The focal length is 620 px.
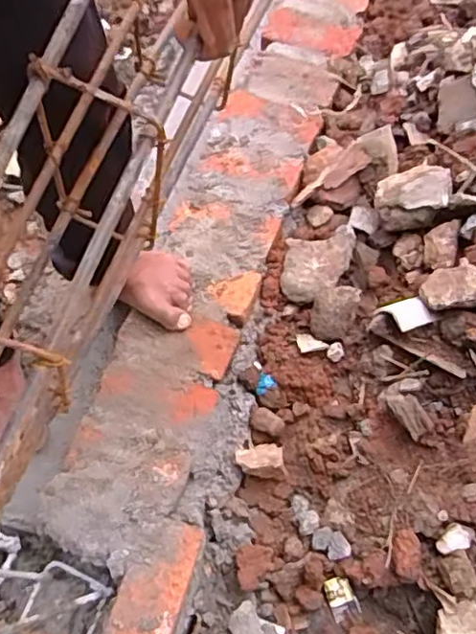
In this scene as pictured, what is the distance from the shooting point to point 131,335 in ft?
2.841

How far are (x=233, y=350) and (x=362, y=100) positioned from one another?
476 mm

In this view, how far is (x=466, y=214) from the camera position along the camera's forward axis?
832mm

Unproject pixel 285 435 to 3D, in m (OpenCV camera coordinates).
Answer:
(0.069, 0.170, 0.879)

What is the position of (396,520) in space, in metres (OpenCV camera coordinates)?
(0.208, 0.267, 0.790)

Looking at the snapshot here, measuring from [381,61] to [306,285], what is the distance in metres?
0.422

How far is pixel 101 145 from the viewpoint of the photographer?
600mm

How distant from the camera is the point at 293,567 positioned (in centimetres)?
81.0

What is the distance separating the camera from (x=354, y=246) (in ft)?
3.081

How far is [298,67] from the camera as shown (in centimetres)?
106.6

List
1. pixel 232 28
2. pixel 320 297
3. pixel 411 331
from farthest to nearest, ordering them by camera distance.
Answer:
pixel 320 297
pixel 411 331
pixel 232 28

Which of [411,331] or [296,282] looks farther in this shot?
[296,282]

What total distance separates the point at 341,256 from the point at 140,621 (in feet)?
1.839

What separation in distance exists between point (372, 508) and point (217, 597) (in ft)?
0.793

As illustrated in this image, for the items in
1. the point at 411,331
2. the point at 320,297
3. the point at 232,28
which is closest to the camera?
the point at 232,28

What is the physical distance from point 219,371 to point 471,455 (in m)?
0.351

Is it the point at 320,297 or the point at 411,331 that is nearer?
the point at 411,331

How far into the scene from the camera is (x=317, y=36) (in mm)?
1097

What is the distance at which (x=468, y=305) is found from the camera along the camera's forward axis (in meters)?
0.774

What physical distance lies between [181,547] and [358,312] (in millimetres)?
405

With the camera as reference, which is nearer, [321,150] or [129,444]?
[129,444]

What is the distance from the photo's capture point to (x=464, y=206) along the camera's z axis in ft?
2.738

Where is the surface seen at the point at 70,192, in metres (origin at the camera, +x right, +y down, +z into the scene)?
(-0.153, -0.113, 0.596)
